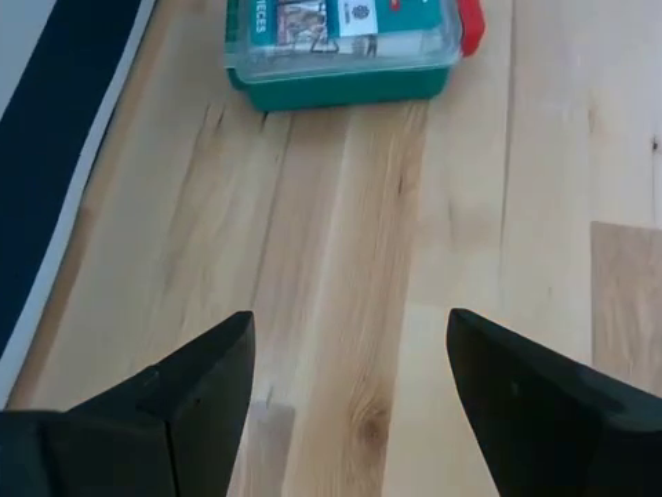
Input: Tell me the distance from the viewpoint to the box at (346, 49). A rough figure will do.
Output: 0.23 meters.
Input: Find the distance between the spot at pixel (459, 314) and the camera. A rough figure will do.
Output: 0.10 meters.
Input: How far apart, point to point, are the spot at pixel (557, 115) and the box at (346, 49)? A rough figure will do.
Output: 0.12 meters.
